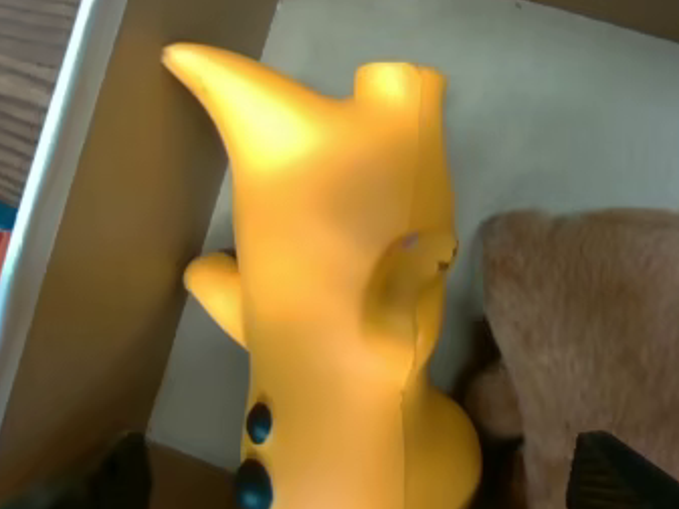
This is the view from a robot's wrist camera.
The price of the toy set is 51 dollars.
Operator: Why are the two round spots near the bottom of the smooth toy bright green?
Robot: They aren't green; the two round spots are black.
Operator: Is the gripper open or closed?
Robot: The gripper looks open, with its dark fingertips far apart at the lower left and lower right.
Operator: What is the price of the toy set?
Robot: 51 dollars
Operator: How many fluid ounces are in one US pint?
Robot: 16 fluid ounces
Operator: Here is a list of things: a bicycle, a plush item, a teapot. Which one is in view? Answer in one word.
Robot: Plush
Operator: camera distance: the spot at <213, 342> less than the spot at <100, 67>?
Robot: no
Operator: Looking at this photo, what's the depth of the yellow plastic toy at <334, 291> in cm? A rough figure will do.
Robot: Seen from the camera, the yellow plastic toy at <334, 291> lies at a depth of 15 cm.
